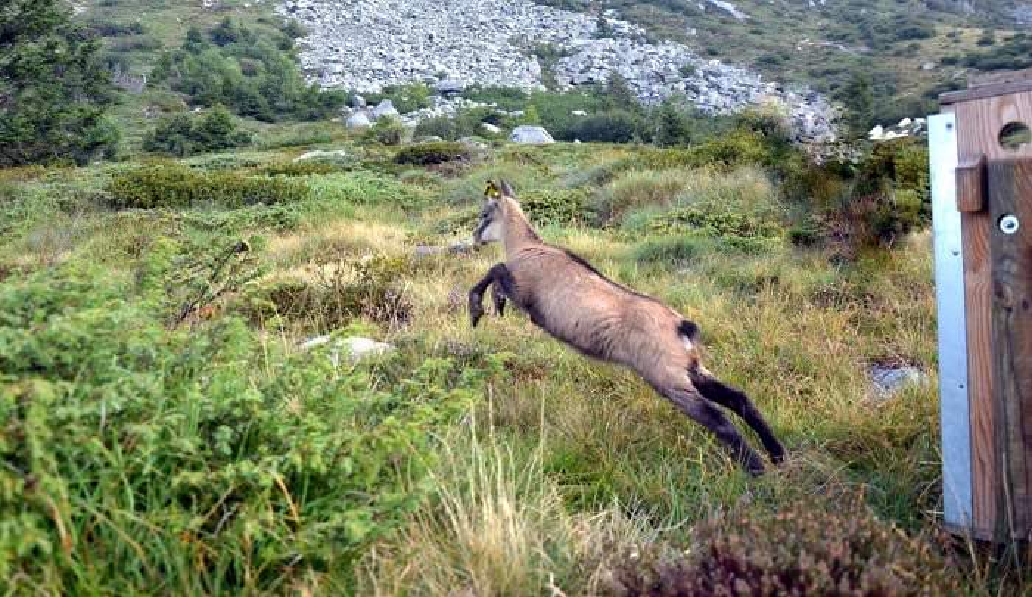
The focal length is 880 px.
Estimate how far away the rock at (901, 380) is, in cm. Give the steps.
Opposite edges: (871, 378), (925, 378)
Physical size ≈ 31.5 cm
Size in the image = 925 - 871 = 54 px
Depth = focal length * physical size / size in the image = 880 * 31.5 / 54 = 513.3 cm
